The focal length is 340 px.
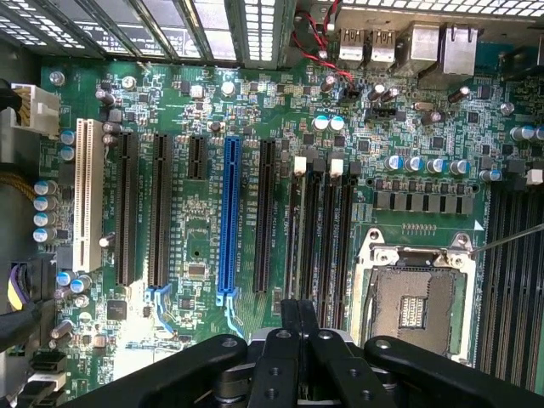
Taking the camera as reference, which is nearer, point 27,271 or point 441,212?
point 27,271

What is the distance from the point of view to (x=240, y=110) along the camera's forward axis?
0.20 m

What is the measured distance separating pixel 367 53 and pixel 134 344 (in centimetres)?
22.3

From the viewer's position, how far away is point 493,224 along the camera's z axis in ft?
0.68

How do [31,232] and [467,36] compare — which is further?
[31,232]

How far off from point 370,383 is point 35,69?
0.762 ft

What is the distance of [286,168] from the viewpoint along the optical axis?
0.20 meters

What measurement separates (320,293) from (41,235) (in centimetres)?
16.7

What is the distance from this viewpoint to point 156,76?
197 mm

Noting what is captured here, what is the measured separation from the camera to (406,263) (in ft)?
0.68

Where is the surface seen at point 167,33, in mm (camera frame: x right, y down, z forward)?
(-52, -87, 165)

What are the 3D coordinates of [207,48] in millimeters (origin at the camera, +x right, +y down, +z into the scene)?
(-34, -85, 177)

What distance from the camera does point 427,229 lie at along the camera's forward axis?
206 mm

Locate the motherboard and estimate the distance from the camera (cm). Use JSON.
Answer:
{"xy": [204, 246], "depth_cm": 20.4}

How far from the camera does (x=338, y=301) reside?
20.6 centimetres

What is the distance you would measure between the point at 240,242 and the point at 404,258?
10.1 cm

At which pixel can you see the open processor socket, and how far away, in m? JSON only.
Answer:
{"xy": [417, 302], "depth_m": 0.207}

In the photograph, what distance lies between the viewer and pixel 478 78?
7.98 inches

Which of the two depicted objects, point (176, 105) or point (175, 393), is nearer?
point (175, 393)
